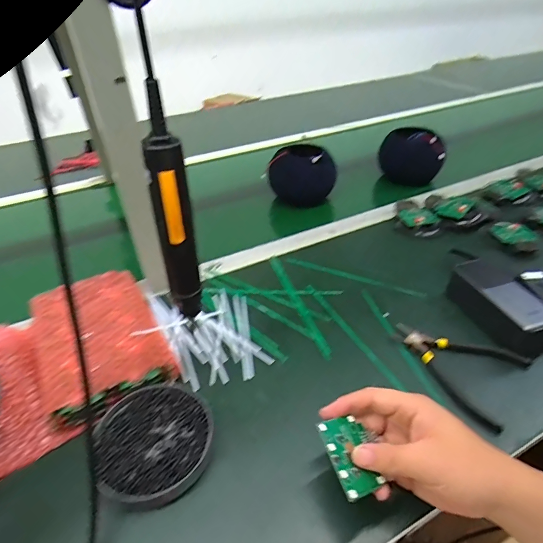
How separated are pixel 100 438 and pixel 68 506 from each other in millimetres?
87

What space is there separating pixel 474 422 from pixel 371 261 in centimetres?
39.4

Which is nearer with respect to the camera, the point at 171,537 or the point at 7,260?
the point at 171,537

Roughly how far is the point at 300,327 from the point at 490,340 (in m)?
0.24

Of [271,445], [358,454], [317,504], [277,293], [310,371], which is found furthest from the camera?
[277,293]

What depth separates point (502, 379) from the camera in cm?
43.2

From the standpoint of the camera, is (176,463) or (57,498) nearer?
(176,463)

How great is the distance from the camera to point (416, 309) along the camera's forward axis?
520 millimetres

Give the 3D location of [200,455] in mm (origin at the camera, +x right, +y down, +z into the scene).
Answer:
(-66, 172, 357)

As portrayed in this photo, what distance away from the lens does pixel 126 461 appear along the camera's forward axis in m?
0.36

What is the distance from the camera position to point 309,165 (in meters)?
0.74

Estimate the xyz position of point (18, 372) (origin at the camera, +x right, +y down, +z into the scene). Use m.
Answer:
(-0.286, 0.114, 0.434)

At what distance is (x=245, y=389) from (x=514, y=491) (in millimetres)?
261

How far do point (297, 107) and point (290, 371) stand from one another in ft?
5.32

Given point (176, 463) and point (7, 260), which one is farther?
point (7, 260)

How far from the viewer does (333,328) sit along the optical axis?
501 mm

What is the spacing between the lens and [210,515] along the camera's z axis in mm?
335

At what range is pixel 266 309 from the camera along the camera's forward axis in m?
0.53

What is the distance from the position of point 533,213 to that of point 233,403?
2.047ft

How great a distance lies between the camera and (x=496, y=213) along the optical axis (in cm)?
68.4

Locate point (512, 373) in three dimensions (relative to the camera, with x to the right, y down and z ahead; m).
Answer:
(0.275, 0.117, 0.439)

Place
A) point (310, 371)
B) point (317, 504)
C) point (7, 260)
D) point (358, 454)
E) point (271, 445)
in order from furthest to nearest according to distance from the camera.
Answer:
point (7, 260), point (310, 371), point (271, 445), point (317, 504), point (358, 454)

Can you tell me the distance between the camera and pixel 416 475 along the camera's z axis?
11.76 inches
